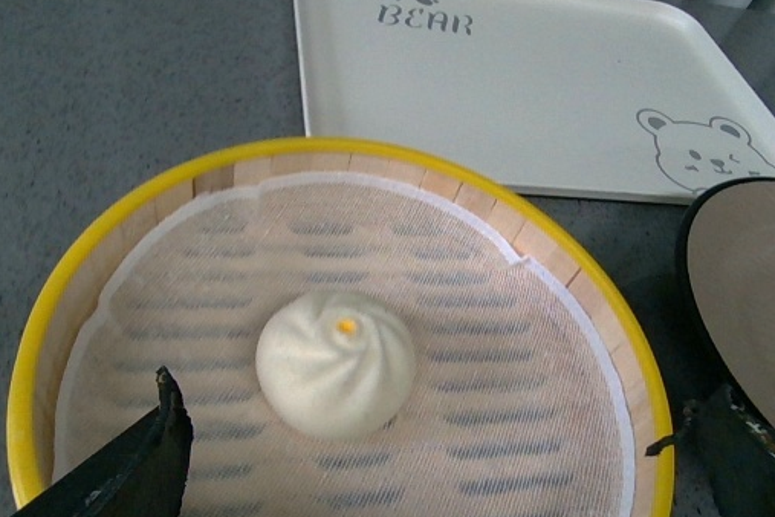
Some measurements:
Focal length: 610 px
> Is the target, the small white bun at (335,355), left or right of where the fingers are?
Left
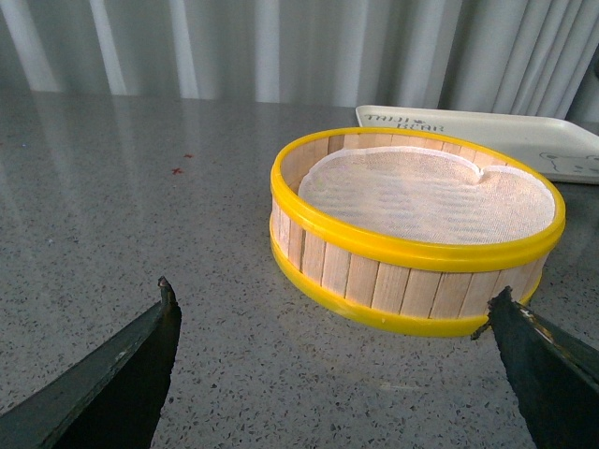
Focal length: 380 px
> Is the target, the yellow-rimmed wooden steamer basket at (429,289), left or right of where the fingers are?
Right
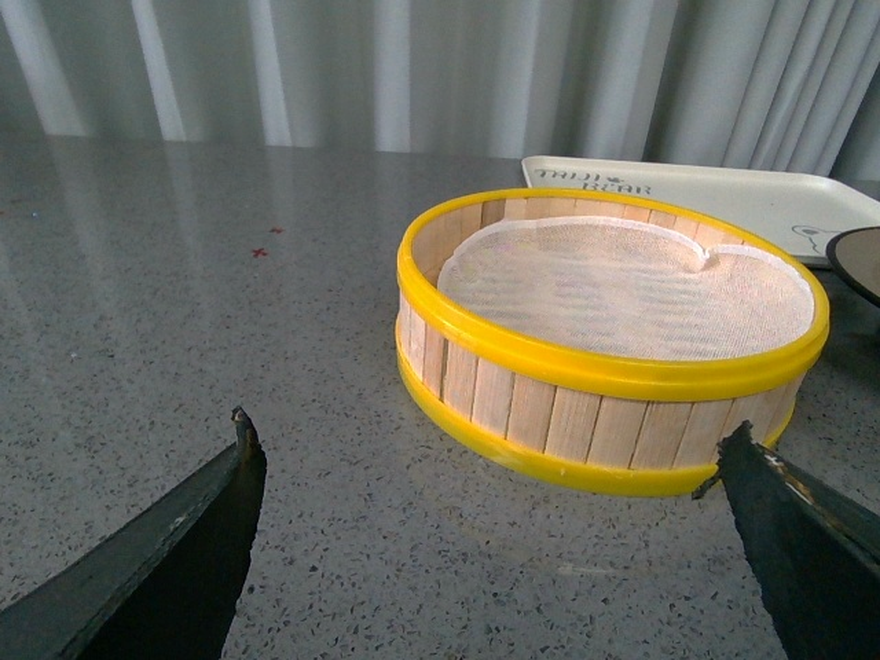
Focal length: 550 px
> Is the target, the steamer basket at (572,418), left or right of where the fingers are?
Right
